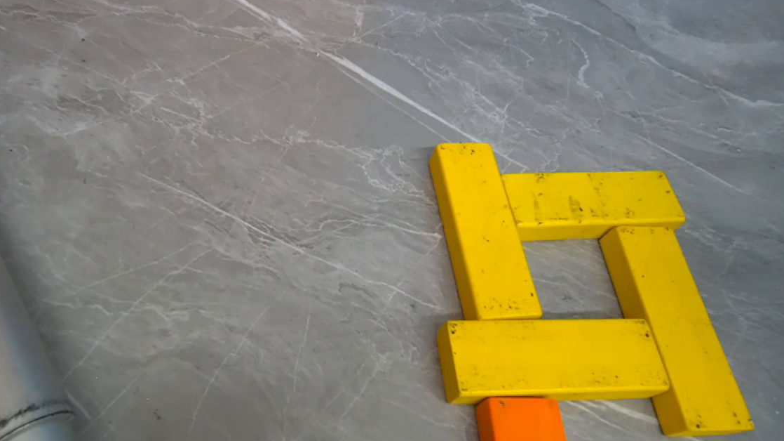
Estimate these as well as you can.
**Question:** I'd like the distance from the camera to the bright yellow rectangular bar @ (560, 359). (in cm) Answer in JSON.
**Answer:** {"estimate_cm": 19.5}

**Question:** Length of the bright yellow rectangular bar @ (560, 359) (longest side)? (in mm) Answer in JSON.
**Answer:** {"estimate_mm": 94}

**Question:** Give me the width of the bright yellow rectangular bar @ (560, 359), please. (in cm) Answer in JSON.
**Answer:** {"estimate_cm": 3.1}

